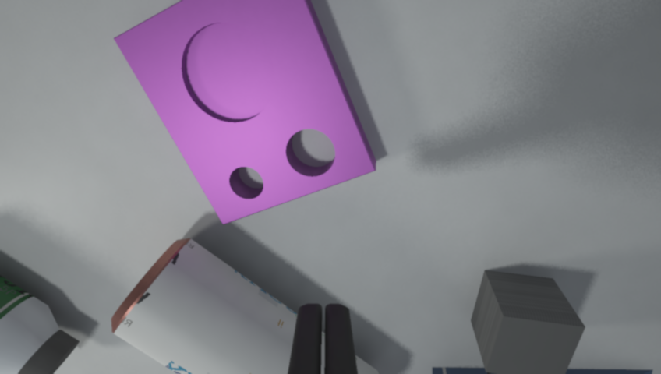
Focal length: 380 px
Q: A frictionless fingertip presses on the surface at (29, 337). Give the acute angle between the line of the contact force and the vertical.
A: 73 deg.
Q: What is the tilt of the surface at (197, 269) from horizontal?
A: 82 deg.
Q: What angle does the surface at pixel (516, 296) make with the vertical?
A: 0 deg.
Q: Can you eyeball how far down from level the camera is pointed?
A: 66 deg.
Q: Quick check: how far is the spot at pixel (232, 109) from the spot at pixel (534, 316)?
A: 156mm.
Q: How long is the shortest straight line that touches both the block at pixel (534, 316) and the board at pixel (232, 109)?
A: 79mm.
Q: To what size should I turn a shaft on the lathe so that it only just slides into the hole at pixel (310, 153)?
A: 22mm.
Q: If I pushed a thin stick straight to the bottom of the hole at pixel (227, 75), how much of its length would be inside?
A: 3mm.
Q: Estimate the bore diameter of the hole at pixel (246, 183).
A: 16mm.
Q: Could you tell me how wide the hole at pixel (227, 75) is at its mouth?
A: 39mm.
